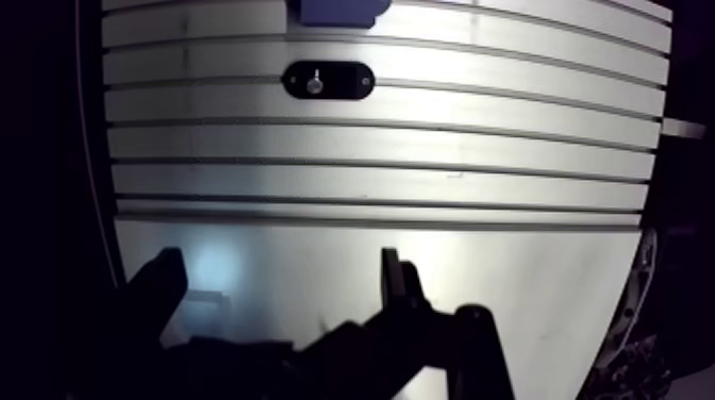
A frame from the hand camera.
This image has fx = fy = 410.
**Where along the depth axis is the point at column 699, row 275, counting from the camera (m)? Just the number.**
1.760

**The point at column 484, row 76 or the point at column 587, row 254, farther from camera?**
point at column 587, row 254

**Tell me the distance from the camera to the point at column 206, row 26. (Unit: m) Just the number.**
0.426

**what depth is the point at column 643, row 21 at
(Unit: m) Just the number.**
0.423

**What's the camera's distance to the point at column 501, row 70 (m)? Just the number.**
0.456

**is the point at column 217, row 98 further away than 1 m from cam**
No

